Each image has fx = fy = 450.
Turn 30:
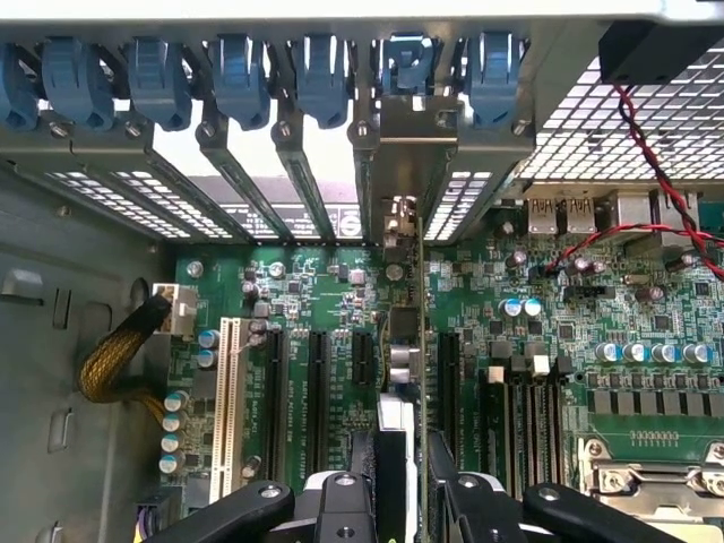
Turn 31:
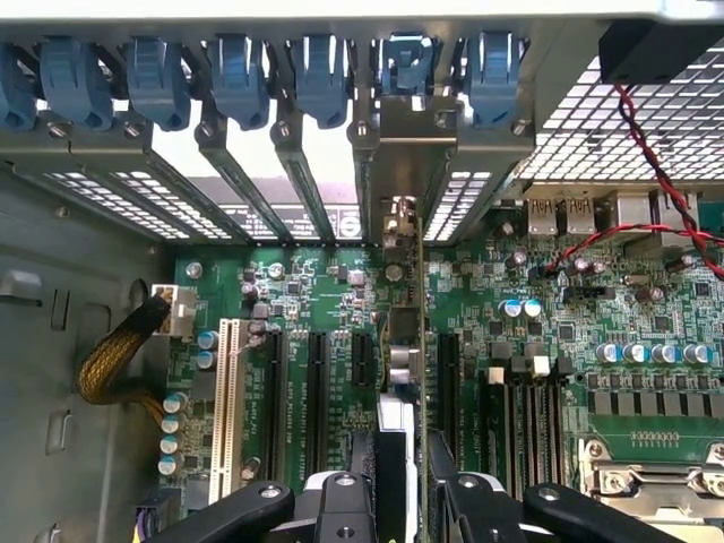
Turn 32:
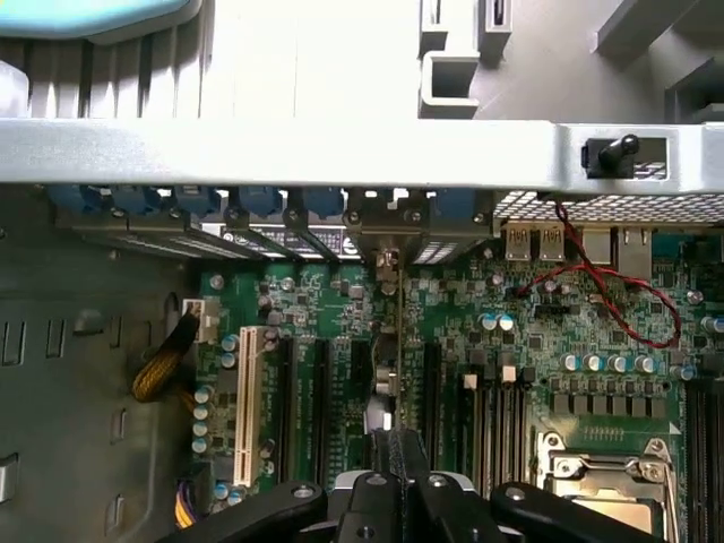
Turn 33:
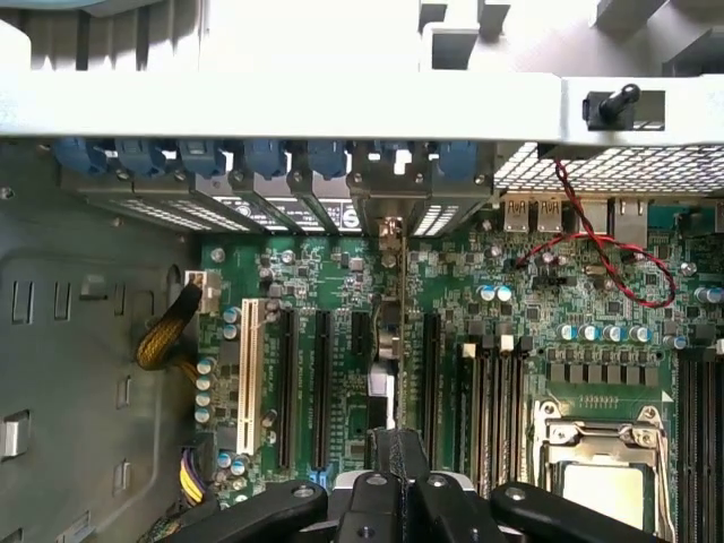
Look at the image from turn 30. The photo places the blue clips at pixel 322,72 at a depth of ten centimetres.
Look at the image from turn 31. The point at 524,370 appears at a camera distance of twenty centimetres.
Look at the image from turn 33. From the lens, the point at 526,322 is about twenty-five centimetres away.
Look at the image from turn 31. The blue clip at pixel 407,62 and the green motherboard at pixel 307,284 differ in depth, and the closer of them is the blue clip.
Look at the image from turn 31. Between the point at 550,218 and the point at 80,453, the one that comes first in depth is the point at 80,453.
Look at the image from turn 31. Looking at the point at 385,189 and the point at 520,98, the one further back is the point at 385,189.
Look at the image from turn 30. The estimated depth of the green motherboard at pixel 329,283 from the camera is twenty-two centimetres.
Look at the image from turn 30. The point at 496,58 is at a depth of ten centimetres.
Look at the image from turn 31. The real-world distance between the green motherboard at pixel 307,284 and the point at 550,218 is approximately twelve centimetres.
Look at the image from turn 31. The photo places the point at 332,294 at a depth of twenty-two centimetres.
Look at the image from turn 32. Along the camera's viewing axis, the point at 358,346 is twenty-five centimetres out.
